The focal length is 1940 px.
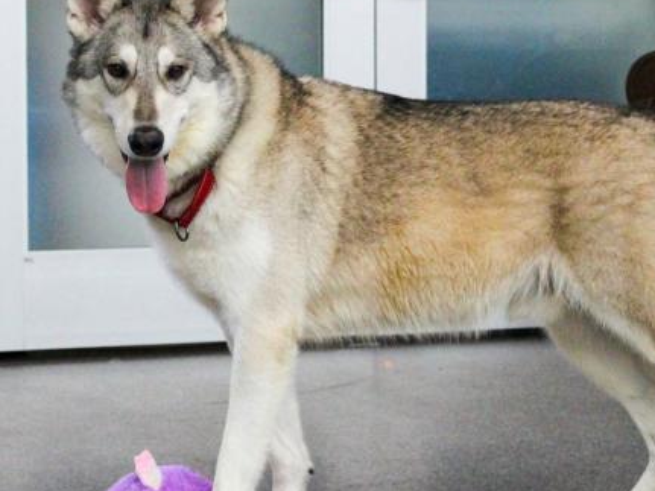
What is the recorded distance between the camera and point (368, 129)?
3810mm

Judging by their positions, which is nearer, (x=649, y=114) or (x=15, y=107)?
(x=649, y=114)

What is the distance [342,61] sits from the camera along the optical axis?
6235mm

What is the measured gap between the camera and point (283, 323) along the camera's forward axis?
11.8 feet

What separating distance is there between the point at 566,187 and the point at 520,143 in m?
0.13

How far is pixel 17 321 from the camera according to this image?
19.7 ft

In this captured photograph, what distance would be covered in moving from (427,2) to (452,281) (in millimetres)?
2717

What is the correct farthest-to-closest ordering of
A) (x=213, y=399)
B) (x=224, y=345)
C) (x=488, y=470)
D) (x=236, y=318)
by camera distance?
(x=224, y=345) > (x=213, y=399) > (x=488, y=470) > (x=236, y=318)

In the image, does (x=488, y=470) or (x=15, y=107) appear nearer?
(x=488, y=470)

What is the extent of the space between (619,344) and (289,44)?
8.60 feet

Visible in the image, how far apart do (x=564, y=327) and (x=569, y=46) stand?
9.16 feet

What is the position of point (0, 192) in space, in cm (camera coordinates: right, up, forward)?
(-100, 16, 595)

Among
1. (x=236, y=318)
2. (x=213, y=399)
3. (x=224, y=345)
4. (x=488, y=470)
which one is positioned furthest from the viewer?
(x=224, y=345)

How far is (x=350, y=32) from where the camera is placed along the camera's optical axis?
20.4ft

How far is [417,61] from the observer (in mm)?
6309

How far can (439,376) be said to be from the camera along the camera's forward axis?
5.82 m

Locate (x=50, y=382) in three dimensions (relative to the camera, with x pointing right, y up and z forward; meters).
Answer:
(-0.81, -0.40, 5.68)

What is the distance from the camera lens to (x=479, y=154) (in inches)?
148

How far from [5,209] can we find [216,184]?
8.21 feet

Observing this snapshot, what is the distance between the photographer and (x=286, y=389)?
3.60 meters

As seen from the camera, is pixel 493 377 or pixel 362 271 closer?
pixel 362 271

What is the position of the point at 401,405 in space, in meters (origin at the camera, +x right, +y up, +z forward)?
(0.20, -0.44, 5.32)

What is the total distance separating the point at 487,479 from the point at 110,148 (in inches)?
49.2
